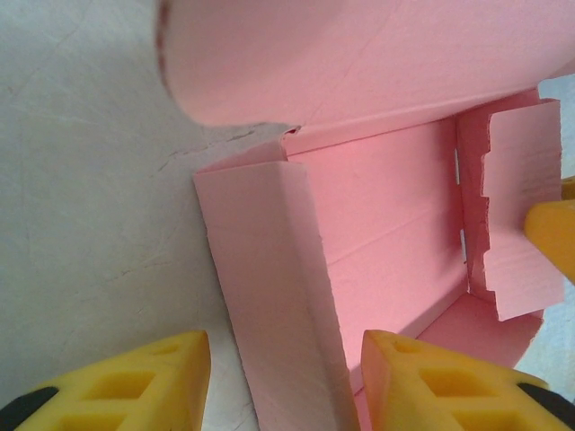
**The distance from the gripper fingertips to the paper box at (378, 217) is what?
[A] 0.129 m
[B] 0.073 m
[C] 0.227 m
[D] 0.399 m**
B

